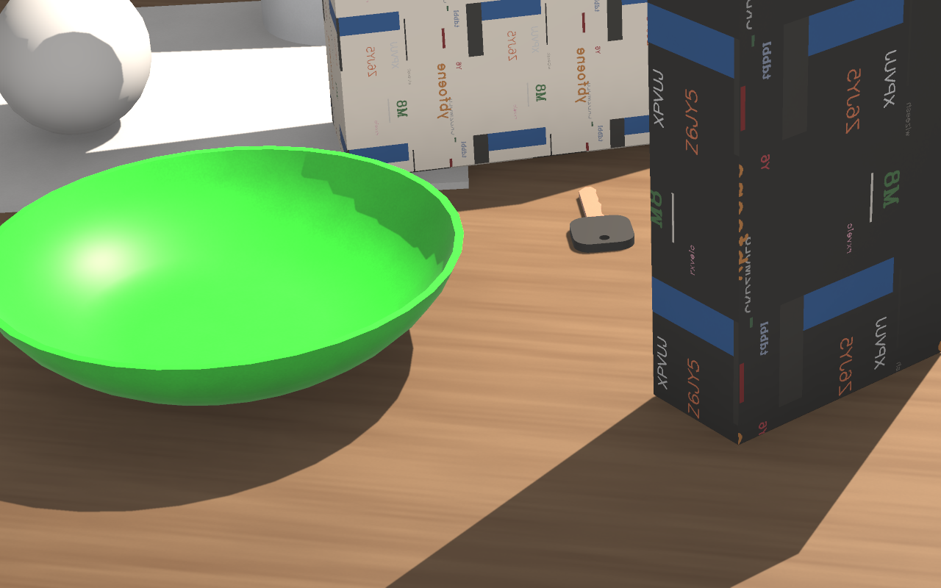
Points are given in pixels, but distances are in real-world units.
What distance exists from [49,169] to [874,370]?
364 millimetres

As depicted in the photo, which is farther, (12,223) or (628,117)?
(628,117)

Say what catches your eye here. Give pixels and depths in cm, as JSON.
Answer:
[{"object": "ball", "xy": [73, 62], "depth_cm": 94.3}]

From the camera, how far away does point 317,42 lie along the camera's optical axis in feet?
3.476

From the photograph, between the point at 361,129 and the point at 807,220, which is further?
the point at 361,129

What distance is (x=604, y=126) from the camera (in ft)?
3.079

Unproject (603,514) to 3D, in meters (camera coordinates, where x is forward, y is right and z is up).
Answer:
(0.715, 0.041, -0.067)

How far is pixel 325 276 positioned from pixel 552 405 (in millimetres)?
120

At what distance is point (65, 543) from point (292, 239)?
0.618 ft

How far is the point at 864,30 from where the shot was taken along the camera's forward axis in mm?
710

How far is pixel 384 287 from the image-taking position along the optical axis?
83.3 centimetres

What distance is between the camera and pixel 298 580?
692 millimetres

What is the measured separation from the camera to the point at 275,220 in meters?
0.872

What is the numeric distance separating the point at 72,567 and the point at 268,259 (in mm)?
191

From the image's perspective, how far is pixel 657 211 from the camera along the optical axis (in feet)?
2.430

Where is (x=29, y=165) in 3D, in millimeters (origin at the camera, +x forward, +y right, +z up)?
(960, -181, 53)

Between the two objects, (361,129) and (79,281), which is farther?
(361,129)

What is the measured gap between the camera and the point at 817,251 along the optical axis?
0.734 metres
